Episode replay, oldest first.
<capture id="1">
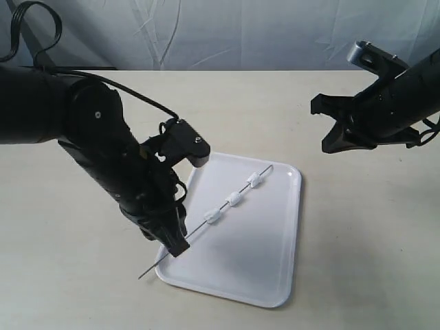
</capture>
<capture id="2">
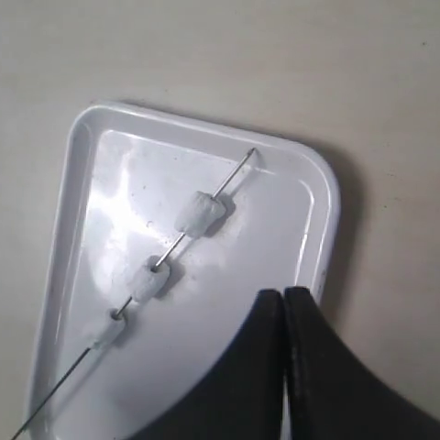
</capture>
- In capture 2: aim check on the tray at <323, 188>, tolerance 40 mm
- yes
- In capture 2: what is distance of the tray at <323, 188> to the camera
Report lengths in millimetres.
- 232 mm
